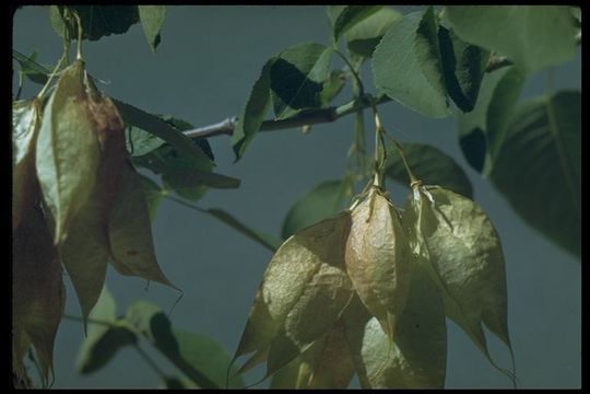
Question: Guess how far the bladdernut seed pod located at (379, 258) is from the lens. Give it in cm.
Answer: 40.6

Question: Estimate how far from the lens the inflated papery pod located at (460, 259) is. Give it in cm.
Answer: 41.3

